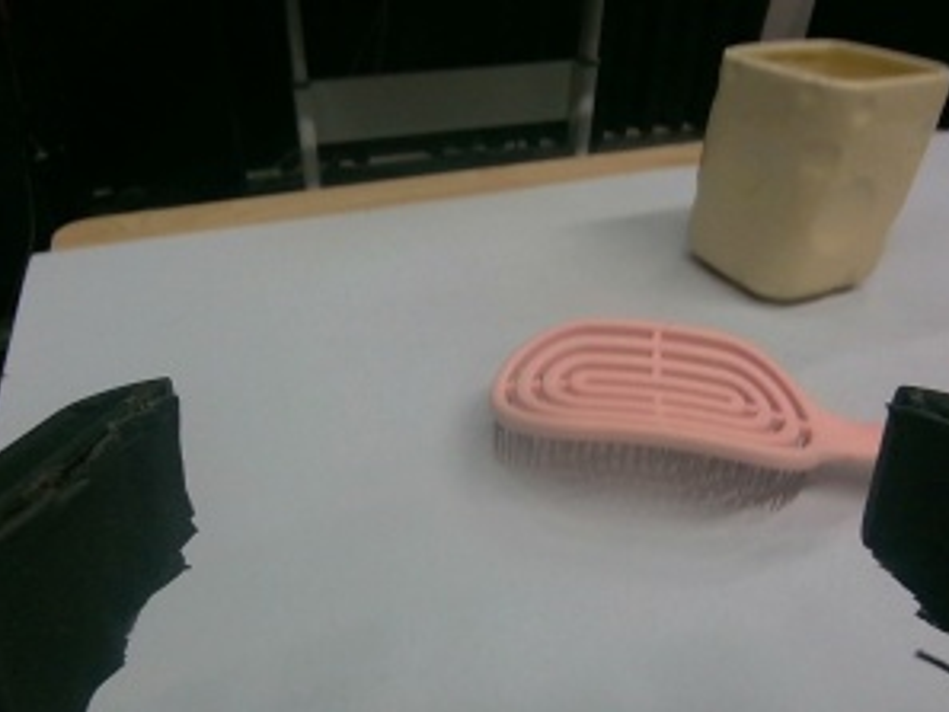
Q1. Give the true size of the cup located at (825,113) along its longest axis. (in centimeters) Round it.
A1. My estimate is 14 cm.

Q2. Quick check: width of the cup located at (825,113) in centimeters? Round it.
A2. Somewhere near 10 cm.

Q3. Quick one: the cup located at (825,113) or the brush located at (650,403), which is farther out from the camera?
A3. the cup

